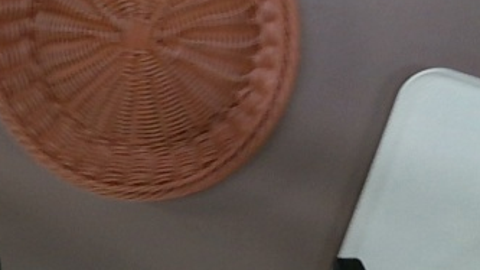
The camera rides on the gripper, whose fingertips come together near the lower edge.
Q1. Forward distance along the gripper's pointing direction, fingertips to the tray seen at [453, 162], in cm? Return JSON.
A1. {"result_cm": 33.9}

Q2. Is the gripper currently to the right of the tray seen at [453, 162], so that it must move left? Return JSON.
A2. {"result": false}

